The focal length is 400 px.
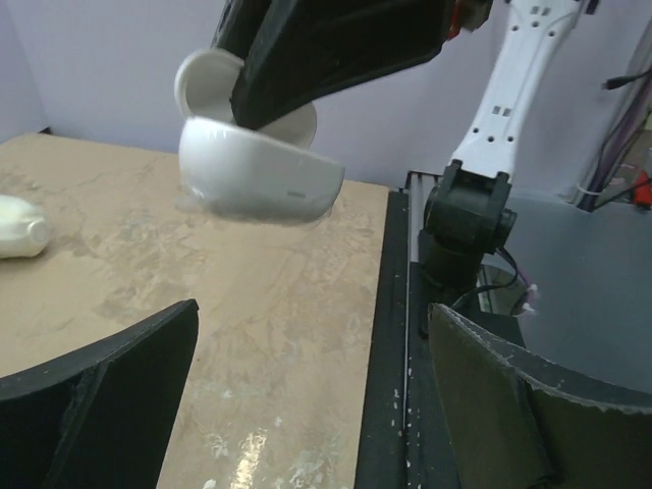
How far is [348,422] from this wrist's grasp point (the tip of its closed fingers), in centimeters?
23.8

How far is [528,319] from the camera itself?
45.5 centimetres

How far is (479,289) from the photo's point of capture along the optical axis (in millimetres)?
479

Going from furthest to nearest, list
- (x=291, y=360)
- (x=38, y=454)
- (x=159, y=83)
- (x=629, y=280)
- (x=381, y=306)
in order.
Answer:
1. (x=159, y=83)
2. (x=629, y=280)
3. (x=381, y=306)
4. (x=291, y=360)
5. (x=38, y=454)

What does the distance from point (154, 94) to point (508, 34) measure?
60.5cm

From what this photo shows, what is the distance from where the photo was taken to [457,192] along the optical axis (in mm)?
406

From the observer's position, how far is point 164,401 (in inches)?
4.58

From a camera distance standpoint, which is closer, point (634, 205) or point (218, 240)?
point (218, 240)

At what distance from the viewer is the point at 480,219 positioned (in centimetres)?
39.4

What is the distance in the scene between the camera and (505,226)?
40.3 cm

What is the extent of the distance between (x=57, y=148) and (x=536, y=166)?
85.1 centimetres

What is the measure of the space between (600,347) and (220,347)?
40.7 cm

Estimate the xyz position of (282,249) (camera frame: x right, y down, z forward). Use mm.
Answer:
(-67, 2, 532)

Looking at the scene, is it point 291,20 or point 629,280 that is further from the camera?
point 629,280

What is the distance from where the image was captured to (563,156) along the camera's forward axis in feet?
2.17

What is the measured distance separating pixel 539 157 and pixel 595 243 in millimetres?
172

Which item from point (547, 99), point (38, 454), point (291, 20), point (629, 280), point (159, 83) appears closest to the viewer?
point (38, 454)

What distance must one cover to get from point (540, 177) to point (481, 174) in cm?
36.5

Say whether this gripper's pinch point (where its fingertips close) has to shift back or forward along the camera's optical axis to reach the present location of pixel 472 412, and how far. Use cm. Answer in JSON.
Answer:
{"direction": "back", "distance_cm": 4.8}

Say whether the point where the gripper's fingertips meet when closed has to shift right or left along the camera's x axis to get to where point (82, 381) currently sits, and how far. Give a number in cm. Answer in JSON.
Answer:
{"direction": "left", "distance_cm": 4.1}

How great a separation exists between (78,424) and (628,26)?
736 millimetres

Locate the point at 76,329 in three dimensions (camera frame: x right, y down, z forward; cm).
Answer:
(-26.0, 8.3, 39.9)

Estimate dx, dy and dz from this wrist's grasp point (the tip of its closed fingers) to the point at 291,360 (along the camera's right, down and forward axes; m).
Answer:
(-0.032, 0.087, 0.245)

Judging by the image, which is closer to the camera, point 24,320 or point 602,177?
point 24,320

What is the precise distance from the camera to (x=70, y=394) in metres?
0.07

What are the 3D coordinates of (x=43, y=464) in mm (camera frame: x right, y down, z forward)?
(-49, 37, 67)

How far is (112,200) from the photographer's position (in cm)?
59.1
